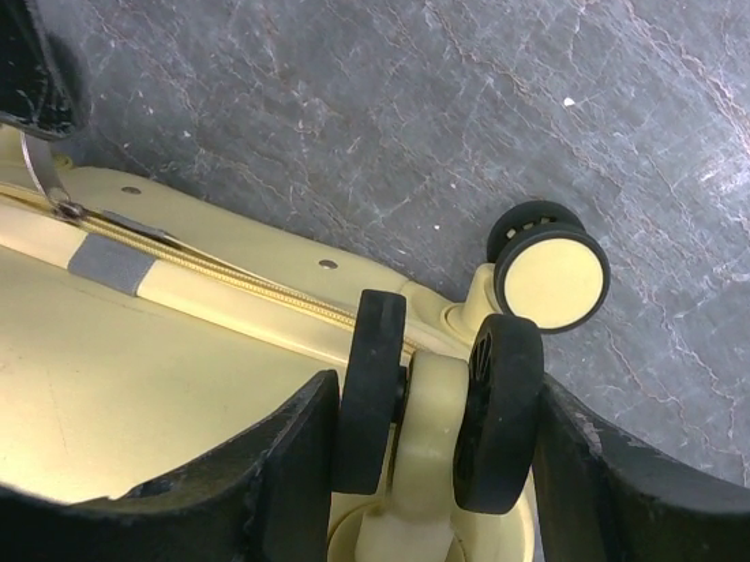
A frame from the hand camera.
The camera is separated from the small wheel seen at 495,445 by 125 mm.
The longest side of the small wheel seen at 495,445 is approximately 49 mm.
